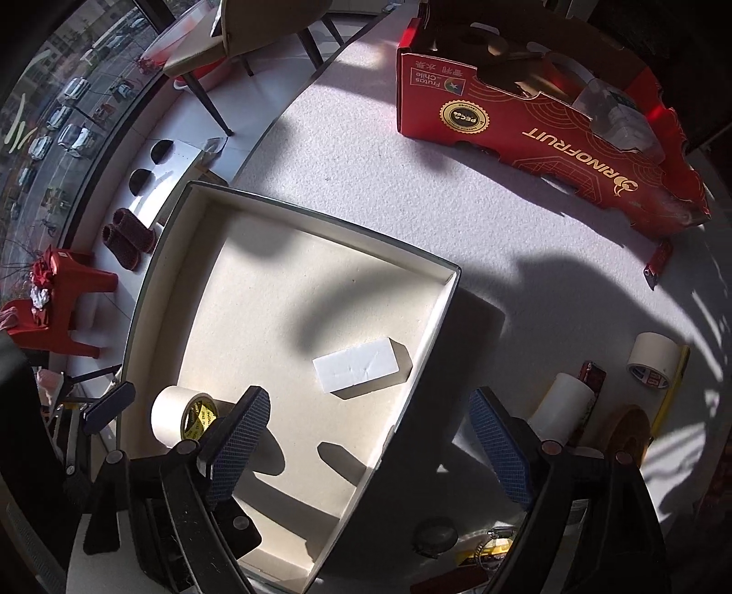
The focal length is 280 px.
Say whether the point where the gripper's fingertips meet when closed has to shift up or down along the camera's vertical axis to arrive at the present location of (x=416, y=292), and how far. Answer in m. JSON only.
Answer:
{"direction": "up", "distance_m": 0.049}

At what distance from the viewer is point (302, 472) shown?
0.178 m

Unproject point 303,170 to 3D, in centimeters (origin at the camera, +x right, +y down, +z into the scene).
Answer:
(-5.1, -11.2, 19.9)

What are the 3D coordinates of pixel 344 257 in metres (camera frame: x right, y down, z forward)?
(-0.016, -0.037, 0.187)

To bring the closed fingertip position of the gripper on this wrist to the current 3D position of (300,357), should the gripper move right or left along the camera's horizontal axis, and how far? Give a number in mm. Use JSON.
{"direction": "left", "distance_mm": 46}

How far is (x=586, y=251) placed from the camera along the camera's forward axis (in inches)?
7.06

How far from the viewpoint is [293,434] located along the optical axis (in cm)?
18.0

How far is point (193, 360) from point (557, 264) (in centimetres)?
29.2

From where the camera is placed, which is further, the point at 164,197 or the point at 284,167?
the point at 164,197

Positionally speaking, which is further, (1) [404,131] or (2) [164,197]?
(2) [164,197]

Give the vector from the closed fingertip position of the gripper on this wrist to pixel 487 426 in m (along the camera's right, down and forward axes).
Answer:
(0.043, 0.005, -0.038)

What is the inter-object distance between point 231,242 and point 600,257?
0.992 ft

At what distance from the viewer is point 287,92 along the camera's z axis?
808mm

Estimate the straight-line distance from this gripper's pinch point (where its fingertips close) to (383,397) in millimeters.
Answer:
54

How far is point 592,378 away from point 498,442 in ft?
0.497

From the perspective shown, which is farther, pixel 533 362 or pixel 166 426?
pixel 533 362

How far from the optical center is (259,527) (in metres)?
0.178

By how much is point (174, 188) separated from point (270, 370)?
0.747 metres

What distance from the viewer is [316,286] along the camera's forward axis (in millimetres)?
186

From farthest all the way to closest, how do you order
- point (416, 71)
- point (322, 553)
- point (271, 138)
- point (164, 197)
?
point (164, 197)
point (271, 138)
point (322, 553)
point (416, 71)

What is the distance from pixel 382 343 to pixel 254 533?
5.02 inches

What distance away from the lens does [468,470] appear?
17.4 centimetres

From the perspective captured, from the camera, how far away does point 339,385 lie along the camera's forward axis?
170mm

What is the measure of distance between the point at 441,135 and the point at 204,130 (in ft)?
3.757

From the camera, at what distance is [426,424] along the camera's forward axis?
179 millimetres

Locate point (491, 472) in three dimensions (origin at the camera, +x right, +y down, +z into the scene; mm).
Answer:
(92, 120, 173)

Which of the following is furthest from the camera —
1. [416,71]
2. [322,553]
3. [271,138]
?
[271,138]
